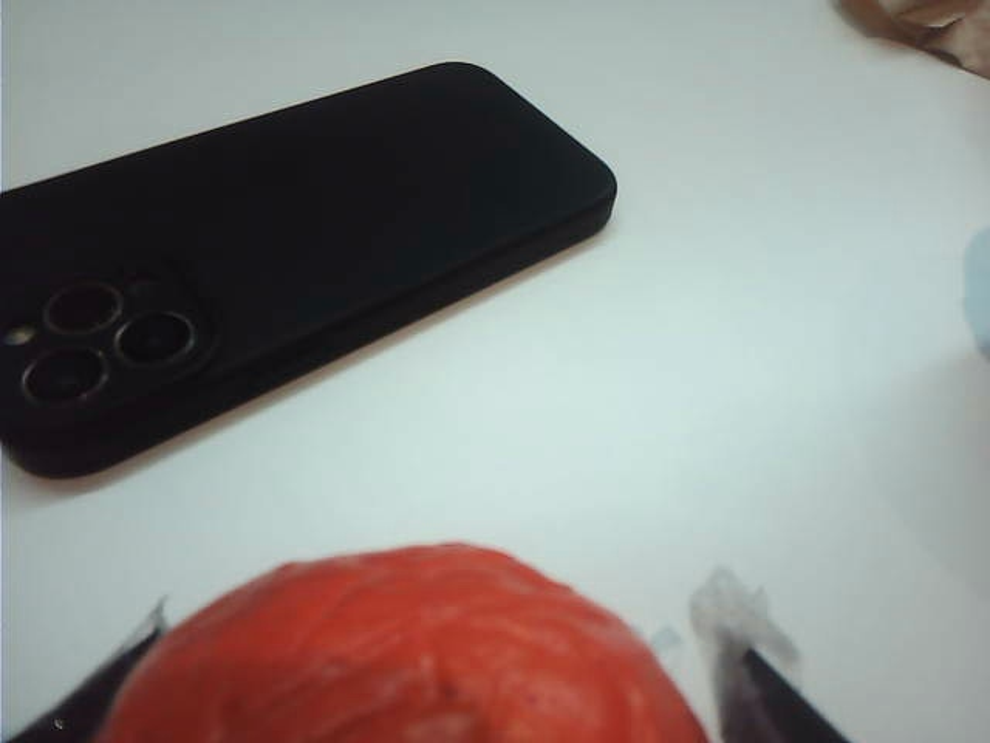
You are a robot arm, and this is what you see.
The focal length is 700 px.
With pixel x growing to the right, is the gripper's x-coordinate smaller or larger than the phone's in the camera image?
larger
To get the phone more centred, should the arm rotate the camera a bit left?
yes
